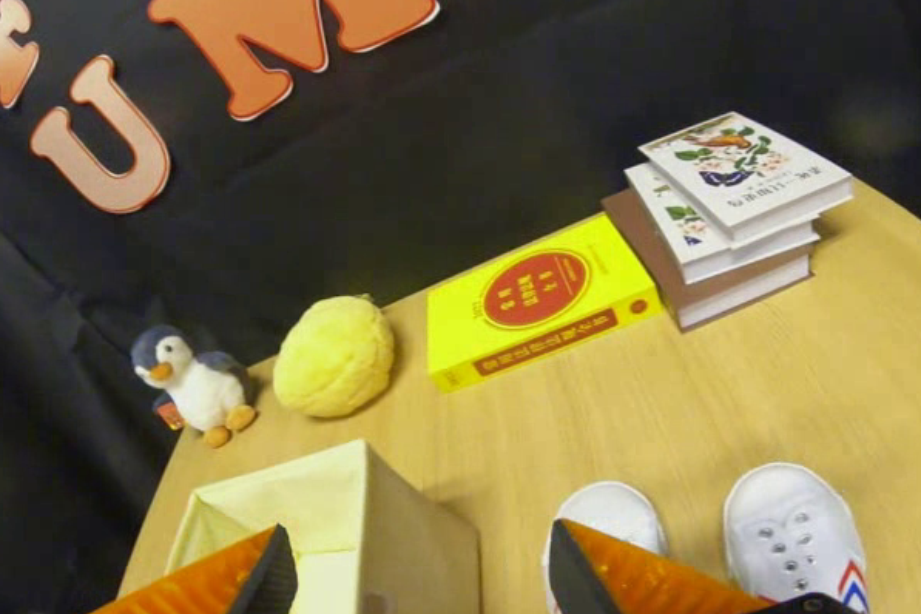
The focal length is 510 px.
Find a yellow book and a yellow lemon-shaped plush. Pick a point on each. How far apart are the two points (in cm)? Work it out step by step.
Yellow book: pixel (565, 289), depth ~ 52.9 cm
Yellow lemon-shaped plush: pixel (340, 347), depth ~ 57.8 cm
Gap across the image ~ 26.0 cm
Depth gap = 57.8 - 52.9 = 4.9 cm
Distance = sqrt(gap across the image**2 + depth gap**2) = sqrt(26.0**2 + 4.9**2) = 26.5 cm
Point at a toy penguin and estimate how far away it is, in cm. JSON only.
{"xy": [202, 378], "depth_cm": 70.5}
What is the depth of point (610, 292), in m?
0.486
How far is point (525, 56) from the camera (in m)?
0.596
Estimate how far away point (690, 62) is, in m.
0.558
